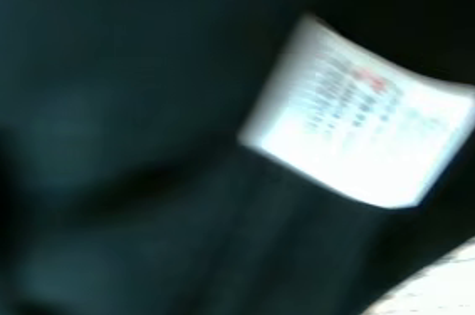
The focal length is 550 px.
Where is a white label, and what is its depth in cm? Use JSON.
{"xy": [365, 124], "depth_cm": 15.3}
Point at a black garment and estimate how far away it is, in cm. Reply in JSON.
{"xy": [2, 49], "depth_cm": 17.3}
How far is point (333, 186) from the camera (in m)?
0.165
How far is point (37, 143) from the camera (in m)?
0.185
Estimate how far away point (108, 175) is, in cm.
18.5
